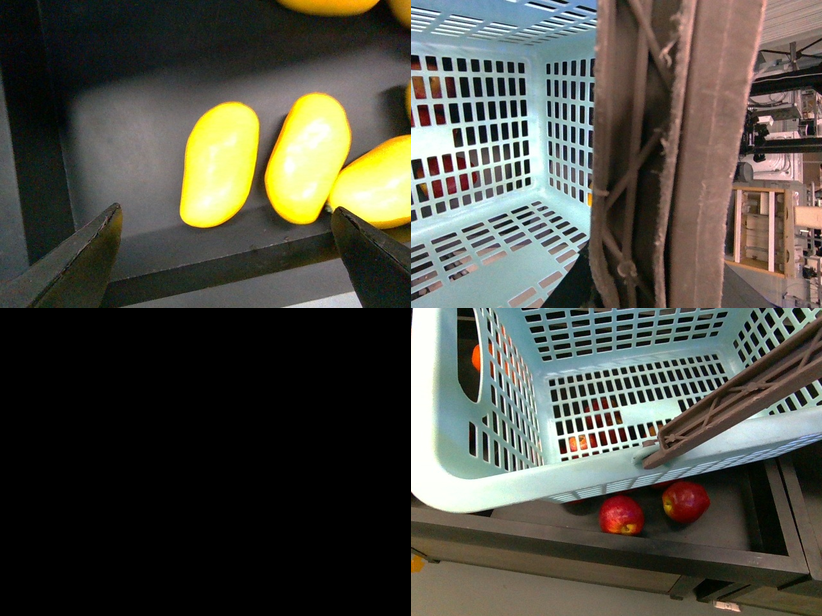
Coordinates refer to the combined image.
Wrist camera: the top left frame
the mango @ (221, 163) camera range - 18.1 centimeters.
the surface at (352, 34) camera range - 21.9 centimeters.
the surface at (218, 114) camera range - 19.3 centimeters.
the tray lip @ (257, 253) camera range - 19.7 centimeters.
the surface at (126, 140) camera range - 22.2 centimeters.
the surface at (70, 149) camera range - 22.3 centimeters.
